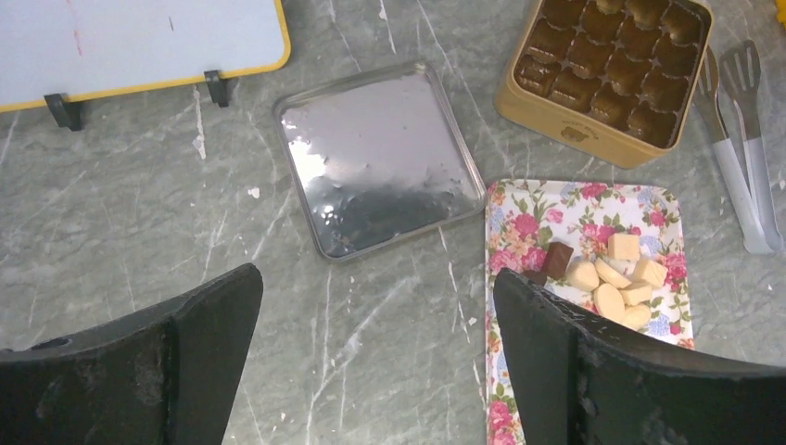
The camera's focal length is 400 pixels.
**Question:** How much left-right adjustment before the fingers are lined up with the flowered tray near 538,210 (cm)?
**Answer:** 16.2 cm right

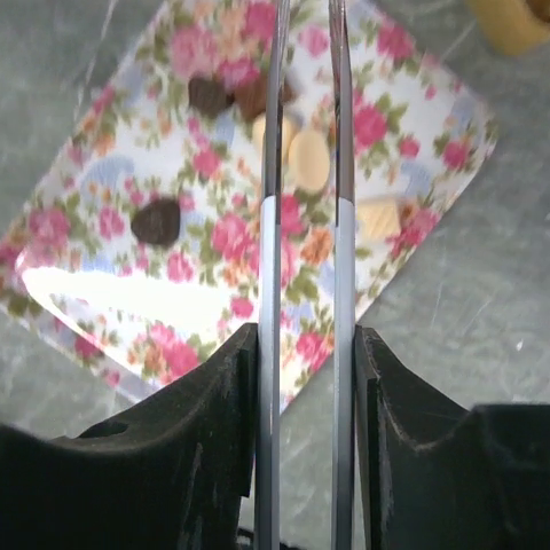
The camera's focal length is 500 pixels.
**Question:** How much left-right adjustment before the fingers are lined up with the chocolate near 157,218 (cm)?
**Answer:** 10.4 cm left

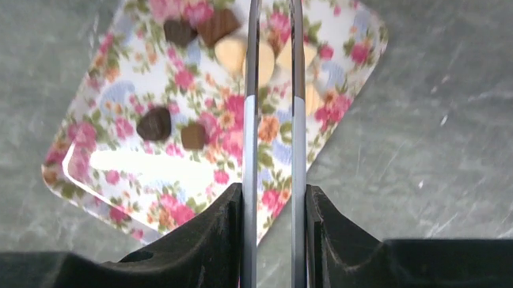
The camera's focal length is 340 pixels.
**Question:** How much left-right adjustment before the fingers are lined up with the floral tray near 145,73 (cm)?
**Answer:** 12.9 cm left

